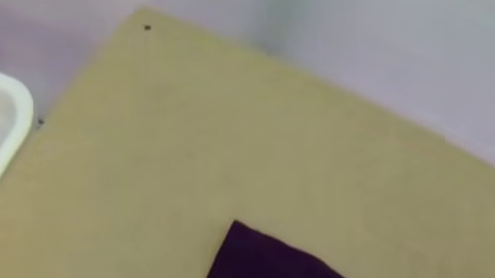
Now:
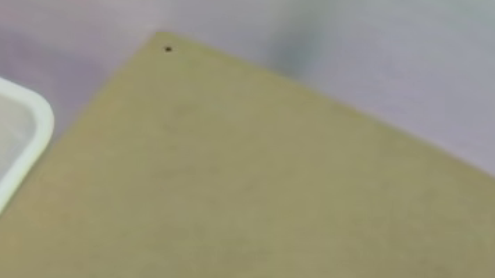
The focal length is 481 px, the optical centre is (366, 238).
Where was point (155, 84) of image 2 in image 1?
[136, 66]
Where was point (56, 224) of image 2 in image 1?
[38, 216]
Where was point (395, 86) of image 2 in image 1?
[383, 63]
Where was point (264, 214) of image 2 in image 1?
[243, 201]
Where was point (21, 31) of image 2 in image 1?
[7, 7]
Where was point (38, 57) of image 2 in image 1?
[24, 33]
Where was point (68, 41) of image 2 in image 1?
[54, 16]
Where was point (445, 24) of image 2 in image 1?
[434, 2]
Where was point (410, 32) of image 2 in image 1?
[399, 10]
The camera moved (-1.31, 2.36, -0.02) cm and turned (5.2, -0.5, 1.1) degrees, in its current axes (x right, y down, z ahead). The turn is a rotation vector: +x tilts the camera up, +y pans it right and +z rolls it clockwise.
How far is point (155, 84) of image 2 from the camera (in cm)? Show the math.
Match in image 1: (136, 66)
Lens distortion: too large to triangulate
Depth ≈ 38.0 cm
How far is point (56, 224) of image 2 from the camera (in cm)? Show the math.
Match in image 1: (38, 216)
Lens distortion: too large to triangulate
Depth ≈ 28.2 cm
